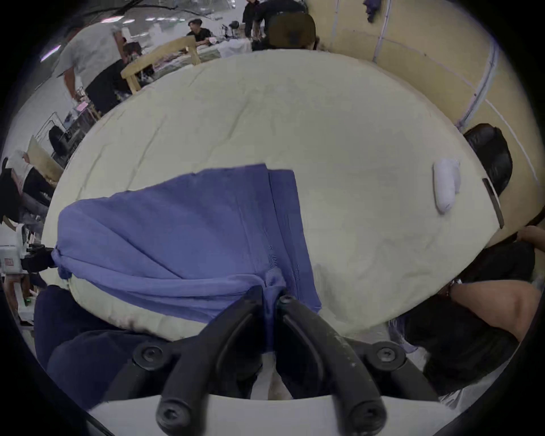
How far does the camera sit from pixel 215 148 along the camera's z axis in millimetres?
206

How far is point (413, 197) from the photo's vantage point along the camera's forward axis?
159 millimetres

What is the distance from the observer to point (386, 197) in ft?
0.527

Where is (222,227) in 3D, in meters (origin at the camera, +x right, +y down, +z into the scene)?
(-0.045, 0.008, 0.141)

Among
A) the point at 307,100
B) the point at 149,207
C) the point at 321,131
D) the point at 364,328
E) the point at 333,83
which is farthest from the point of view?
the point at 333,83

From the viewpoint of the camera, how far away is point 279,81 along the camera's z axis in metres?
0.298

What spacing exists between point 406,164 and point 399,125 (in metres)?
0.125

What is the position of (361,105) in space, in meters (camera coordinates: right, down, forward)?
(0.185, -0.236, 0.248)

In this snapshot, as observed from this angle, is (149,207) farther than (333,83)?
No

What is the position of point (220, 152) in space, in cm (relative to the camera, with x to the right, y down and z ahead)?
(-7.1, -9.1, 20.2)

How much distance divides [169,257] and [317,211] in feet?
0.518

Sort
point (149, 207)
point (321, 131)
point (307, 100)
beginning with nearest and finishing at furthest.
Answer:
point (149, 207) → point (321, 131) → point (307, 100)

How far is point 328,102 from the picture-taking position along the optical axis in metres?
0.247

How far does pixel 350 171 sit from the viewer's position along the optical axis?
6.97 inches

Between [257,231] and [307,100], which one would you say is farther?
[307,100]

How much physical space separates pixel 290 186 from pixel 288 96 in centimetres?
23.1

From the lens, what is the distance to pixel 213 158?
198 millimetres

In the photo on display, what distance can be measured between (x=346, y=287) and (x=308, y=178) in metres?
0.121

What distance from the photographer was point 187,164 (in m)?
0.198

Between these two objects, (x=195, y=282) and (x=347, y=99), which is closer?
(x=195, y=282)

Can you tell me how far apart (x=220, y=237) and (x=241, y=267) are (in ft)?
0.105

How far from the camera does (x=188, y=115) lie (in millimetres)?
261

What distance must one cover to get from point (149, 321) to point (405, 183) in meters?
0.357
